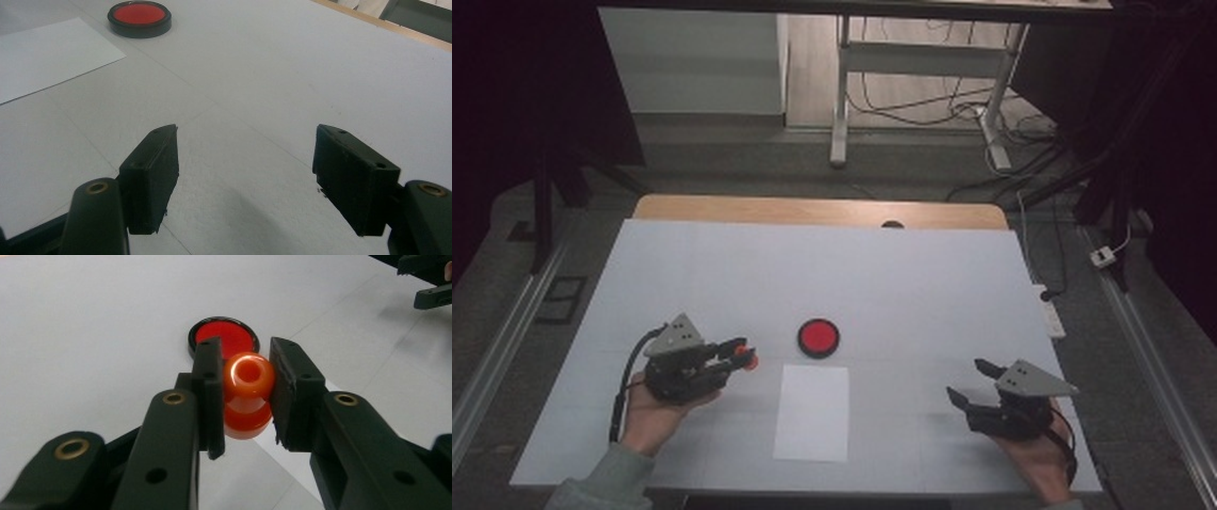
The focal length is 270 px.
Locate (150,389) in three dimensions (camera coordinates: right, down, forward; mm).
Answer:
(-62, 6, 218)

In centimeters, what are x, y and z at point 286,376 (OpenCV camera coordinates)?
(2.0, -0.2, 9.0)

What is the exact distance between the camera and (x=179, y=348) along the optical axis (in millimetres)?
254

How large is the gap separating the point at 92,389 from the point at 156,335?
0.08 m

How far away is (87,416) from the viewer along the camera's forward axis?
0.636 ft

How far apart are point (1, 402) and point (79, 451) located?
0.594 ft

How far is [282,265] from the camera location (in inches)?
15.77

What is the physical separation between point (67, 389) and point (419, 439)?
0.30 meters

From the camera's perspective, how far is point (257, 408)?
107 millimetres

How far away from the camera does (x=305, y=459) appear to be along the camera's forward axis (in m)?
0.20

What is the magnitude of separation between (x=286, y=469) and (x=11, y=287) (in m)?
0.32

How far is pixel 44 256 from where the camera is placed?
31.4 centimetres

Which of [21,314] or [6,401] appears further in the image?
[21,314]

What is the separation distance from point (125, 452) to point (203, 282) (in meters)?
0.30

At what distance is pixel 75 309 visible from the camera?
0.870 ft

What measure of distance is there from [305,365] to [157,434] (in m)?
0.05

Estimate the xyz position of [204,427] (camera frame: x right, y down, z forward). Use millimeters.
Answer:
(-7, 14, 85)

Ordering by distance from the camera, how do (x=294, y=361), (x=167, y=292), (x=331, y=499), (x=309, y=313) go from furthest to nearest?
(x=309, y=313) > (x=167, y=292) > (x=294, y=361) > (x=331, y=499)

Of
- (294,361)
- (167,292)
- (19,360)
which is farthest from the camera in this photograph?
(167,292)

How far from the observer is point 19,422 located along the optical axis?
0.18 metres

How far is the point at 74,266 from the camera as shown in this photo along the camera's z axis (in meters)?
0.31

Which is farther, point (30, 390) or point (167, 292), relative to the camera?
point (167, 292)

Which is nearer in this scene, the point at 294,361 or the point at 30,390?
the point at 294,361
